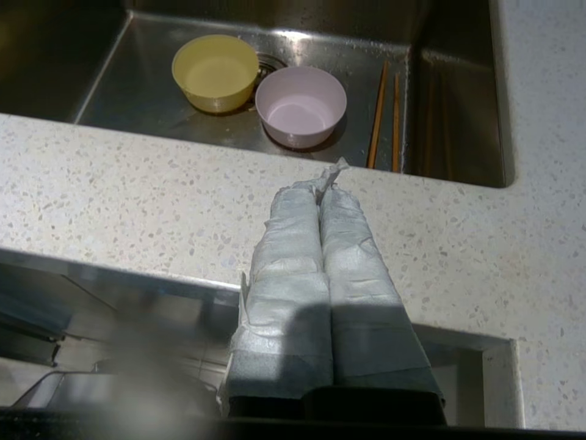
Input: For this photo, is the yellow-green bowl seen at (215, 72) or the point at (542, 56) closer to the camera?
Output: the point at (542, 56)
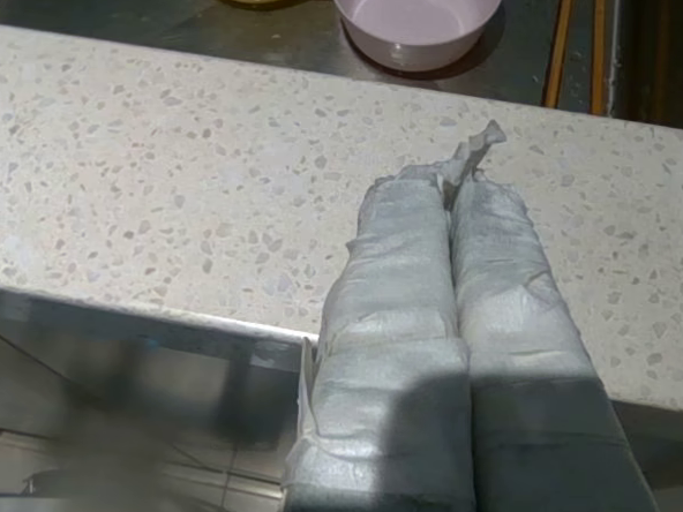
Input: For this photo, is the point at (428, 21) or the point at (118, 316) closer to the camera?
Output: the point at (118, 316)
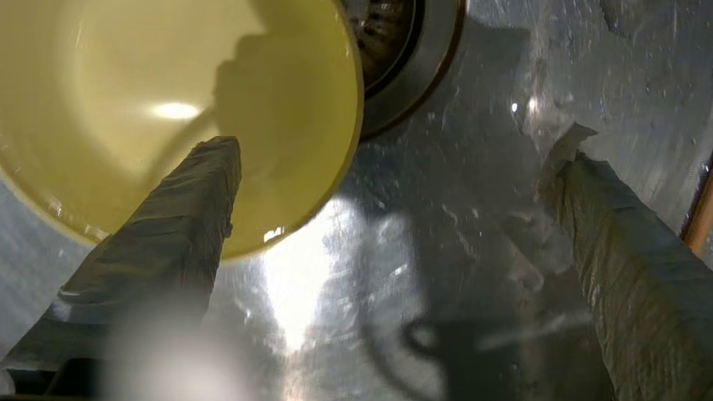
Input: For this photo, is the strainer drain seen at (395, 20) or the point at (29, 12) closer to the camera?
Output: the point at (29, 12)
